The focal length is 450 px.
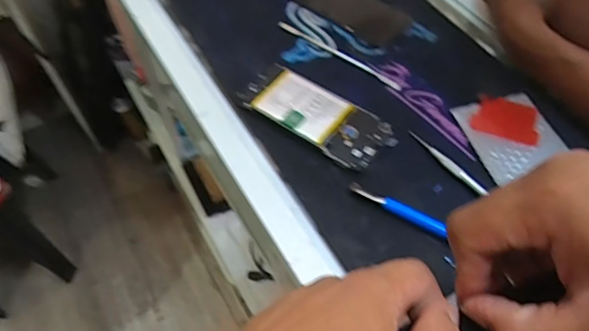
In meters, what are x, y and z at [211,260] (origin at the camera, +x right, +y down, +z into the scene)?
(-0.277, 0.317, 1.492)

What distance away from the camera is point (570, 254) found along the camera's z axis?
184mm

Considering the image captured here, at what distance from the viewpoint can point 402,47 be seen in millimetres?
549

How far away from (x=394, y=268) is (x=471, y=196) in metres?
0.240

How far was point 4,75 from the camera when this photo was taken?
116.2cm

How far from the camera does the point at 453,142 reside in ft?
1.508

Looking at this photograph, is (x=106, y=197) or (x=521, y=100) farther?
(x=106, y=197)

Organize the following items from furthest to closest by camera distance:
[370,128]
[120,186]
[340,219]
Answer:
[120,186]
[370,128]
[340,219]

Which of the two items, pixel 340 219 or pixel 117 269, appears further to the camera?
pixel 117 269

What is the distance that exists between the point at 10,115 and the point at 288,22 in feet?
3.158

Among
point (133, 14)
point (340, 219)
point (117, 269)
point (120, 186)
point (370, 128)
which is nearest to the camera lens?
point (340, 219)

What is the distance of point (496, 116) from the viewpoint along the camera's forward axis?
0.470m

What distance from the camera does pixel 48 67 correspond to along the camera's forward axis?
51.59 inches

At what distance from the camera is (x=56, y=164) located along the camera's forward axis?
1665mm

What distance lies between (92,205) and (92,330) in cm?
40.8

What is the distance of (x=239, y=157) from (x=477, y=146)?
24.1 centimetres

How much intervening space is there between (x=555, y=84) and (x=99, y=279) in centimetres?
140.6

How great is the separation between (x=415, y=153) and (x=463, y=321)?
249mm

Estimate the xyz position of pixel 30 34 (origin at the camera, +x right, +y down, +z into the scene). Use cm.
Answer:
(-71.3, -35.5, 120.8)

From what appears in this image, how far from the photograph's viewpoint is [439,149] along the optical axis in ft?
1.479

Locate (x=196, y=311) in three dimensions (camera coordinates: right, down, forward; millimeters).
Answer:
(-308, 460, 1410)

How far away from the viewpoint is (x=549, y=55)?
46.1 centimetres

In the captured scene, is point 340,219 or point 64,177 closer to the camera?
point 340,219
